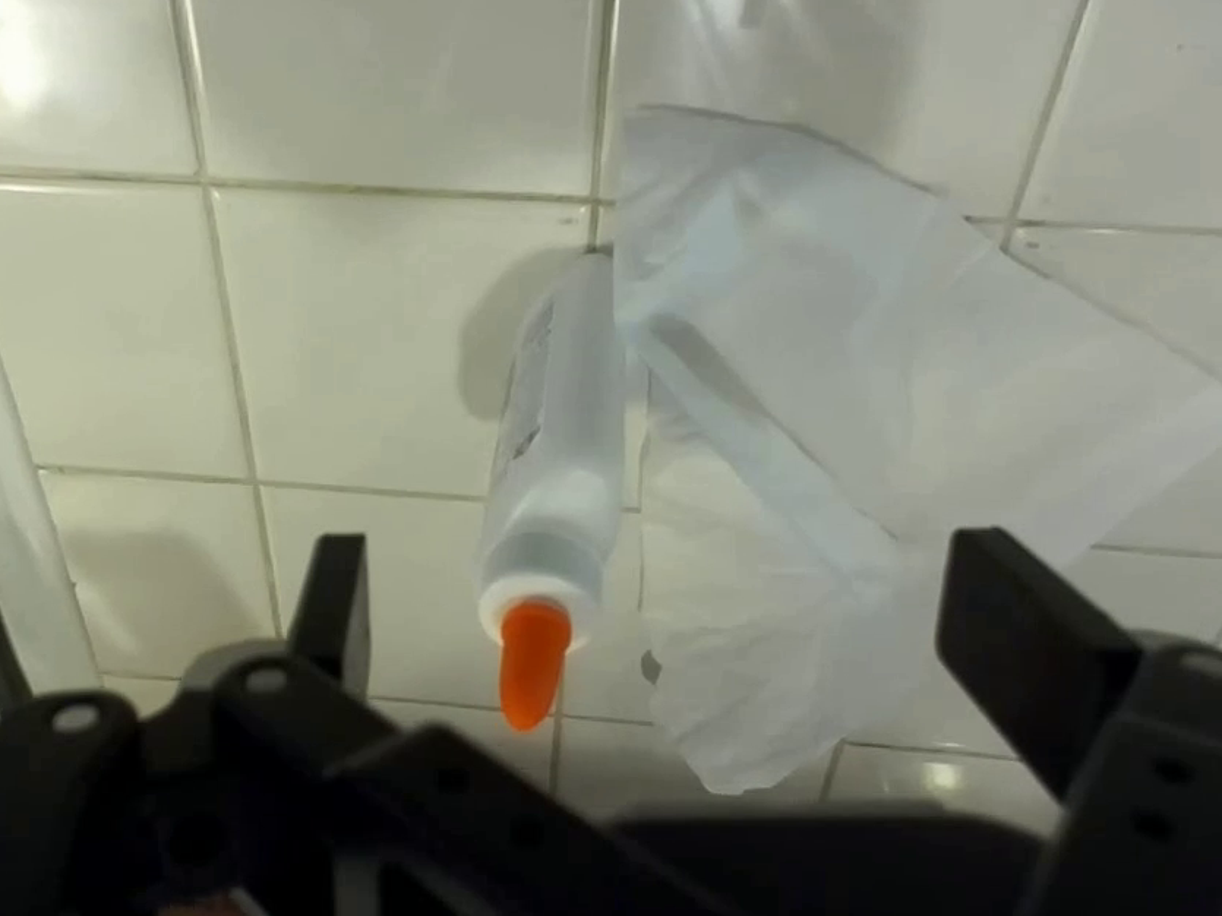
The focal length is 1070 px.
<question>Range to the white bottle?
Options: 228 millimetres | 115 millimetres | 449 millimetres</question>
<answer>228 millimetres</answer>
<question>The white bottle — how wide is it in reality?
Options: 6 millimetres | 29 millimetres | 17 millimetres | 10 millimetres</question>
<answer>29 millimetres</answer>
